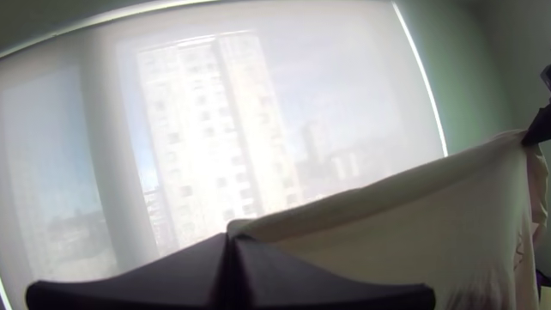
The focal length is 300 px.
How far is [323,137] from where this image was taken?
1063 millimetres

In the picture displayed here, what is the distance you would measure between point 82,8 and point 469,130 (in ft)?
6.25

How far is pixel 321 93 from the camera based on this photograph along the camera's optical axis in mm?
1093

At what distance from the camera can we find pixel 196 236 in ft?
2.92

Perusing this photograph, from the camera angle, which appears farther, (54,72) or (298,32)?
(298,32)

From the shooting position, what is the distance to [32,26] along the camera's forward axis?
2.692 feet

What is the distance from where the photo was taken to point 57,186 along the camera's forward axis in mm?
786

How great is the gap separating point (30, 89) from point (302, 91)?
40.41 inches

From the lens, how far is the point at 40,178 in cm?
77.0

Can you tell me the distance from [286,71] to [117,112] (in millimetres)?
618

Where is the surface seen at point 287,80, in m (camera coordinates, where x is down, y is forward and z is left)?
(-0.272, 1.063, -0.050)

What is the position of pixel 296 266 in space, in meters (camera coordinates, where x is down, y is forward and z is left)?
(0.027, 0.068, -0.006)

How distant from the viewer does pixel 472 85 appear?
1.40m

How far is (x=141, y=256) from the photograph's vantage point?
2.734ft

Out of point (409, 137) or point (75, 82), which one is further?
point (409, 137)

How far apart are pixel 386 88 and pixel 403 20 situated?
0.47 metres

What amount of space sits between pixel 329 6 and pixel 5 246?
5.332ft

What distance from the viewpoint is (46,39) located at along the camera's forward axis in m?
0.83

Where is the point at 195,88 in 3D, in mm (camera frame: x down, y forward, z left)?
(-230, 965, 268)

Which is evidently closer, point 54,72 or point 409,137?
point 54,72

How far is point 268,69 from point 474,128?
45.92 inches
